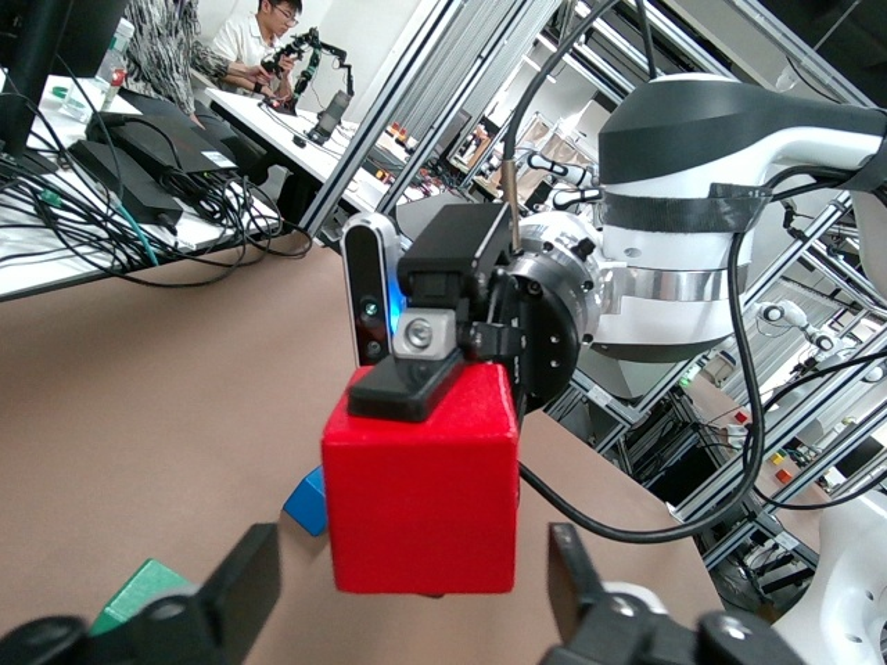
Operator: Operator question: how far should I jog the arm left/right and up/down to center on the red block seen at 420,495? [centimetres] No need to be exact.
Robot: 0 right, 2 up
